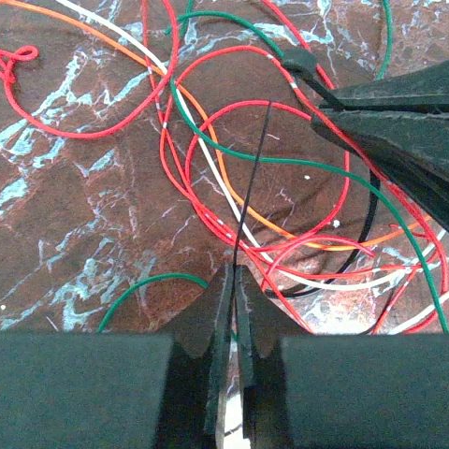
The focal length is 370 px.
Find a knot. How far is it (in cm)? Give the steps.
Location: (6, 60)
Edge pixels: (8, 52), (10, 83)
Size in pixels = √((10 - 8)² + (83 - 52)²) = 31 px
Physical size ≈ 1.2 cm
Depth = focal length · physical size / size in pixels = 370 · 1.2 / 31 = 14.3 cm
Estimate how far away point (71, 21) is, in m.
0.146
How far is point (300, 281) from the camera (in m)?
0.157
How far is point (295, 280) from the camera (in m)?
0.157
